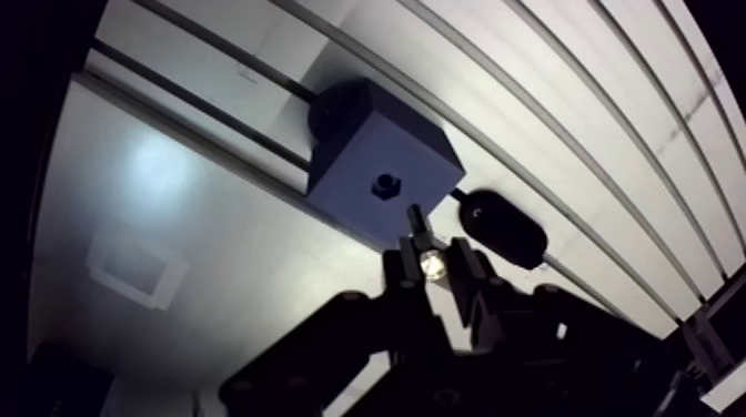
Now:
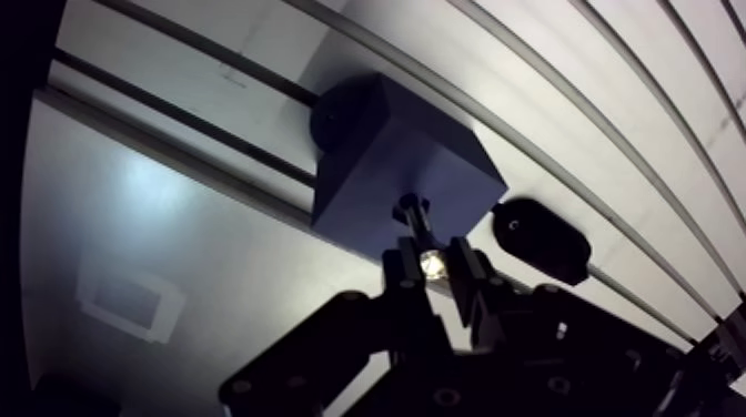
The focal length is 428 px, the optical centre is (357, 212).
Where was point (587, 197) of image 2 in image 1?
[545, 194]
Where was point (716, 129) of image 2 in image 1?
[666, 138]
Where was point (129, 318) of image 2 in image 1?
[133, 285]
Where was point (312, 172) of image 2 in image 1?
[308, 158]
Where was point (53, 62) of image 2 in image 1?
[91, 51]
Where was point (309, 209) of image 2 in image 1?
[303, 190]
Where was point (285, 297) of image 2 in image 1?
[277, 268]
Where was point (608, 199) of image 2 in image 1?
[564, 196]
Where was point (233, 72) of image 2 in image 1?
[247, 71]
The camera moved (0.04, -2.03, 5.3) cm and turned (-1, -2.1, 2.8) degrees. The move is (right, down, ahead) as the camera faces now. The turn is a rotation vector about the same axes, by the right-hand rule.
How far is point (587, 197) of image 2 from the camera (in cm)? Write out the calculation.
Same point in image 1: (545, 194)
Lens distortion: too large to triangulate
Depth ~ 30.9 cm
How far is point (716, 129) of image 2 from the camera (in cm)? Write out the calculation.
Same point in image 1: (666, 138)
Lens distortion: too large to triangulate
Depth ~ 26.2 cm
